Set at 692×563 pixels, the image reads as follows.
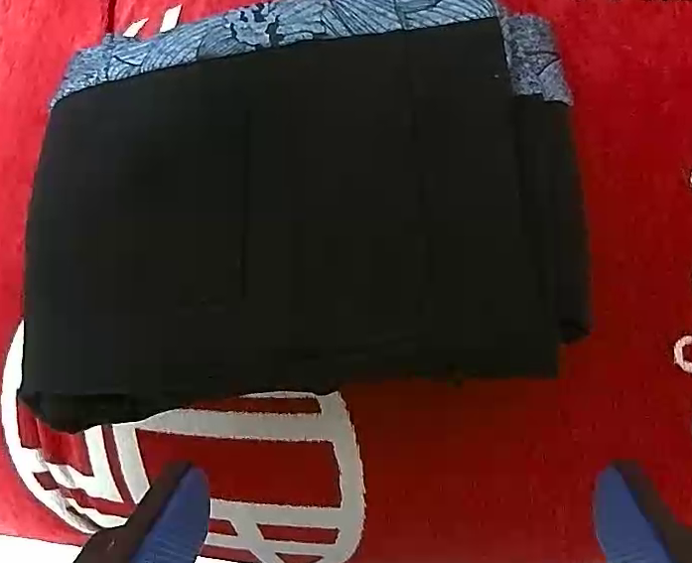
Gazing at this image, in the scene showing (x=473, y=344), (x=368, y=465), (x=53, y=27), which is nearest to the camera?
(x=473, y=344)

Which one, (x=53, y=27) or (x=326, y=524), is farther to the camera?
(x=53, y=27)

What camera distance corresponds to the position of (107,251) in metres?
0.286

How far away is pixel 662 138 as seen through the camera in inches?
11.92

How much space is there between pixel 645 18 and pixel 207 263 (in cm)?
29.2

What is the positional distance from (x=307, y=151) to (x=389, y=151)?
0.037m

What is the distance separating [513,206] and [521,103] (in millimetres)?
55

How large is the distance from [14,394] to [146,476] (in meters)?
0.121

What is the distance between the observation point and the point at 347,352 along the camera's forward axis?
247 mm

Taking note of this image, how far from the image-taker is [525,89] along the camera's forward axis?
0.269m

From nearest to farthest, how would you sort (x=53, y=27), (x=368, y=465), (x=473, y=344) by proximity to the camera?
(x=473, y=344) < (x=368, y=465) < (x=53, y=27)

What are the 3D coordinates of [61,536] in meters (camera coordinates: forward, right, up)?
(0.415, -0.228, -0.195)

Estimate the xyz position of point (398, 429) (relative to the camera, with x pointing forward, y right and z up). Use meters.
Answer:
(0.316, 0.027, -0.078)

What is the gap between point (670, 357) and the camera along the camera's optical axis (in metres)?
0.287

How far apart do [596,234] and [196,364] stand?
21.0cm

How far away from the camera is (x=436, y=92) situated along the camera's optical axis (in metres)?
0.261

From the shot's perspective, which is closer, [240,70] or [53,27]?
[240,70]

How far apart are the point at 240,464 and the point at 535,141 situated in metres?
0.234

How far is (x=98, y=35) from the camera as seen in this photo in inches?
17.27

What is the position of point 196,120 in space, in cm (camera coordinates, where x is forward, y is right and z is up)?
(28.7, -7.4, 7.8)

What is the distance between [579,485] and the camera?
29.9 centimetres

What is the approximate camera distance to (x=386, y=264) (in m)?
0.250

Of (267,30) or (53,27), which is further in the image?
(53,27)
